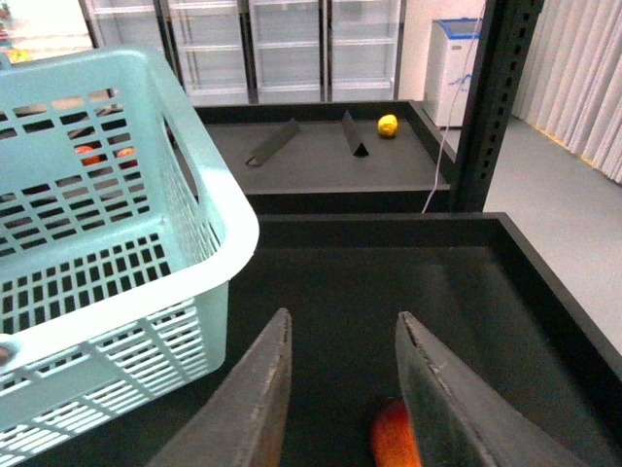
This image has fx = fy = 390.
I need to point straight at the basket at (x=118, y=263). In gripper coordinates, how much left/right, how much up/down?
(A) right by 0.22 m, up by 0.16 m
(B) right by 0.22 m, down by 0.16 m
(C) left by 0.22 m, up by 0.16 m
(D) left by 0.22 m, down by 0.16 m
(D) left by 0.22 m, down by 0.16 m
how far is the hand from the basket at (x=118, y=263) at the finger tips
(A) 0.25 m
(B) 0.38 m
(B) 0.38 m
